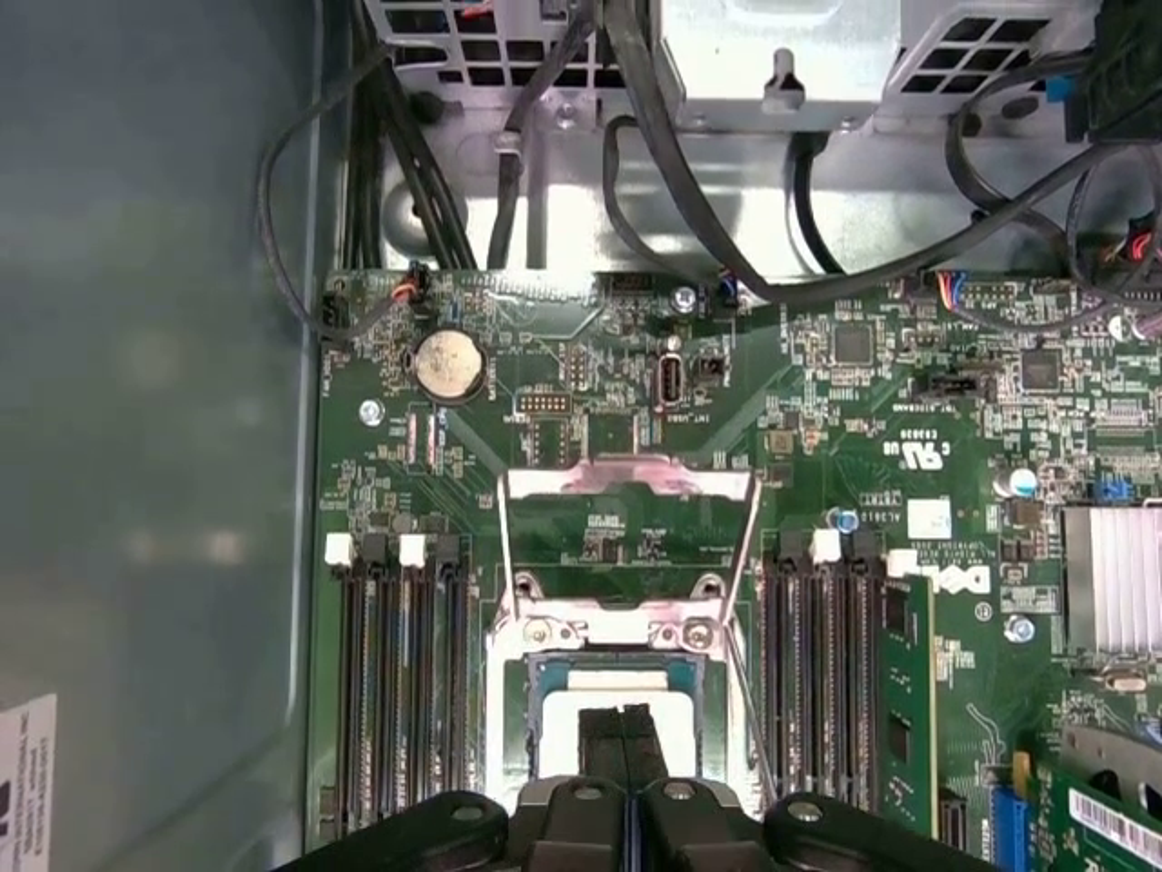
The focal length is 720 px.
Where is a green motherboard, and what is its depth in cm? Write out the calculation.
Pixel: (785, 518)
Edge pixels: (318, 556), (1086, 577)
Size in the image = √((1086 − 318)² + (577 − 556)²) = 768 px
Physical size ≈ 22.1 cm
Distance = focal length × physical size / size in the image = 720 × 22.1 / 768 = 20.7 cm
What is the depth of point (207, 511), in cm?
15.9
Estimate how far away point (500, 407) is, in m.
0.219
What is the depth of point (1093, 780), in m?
0.181
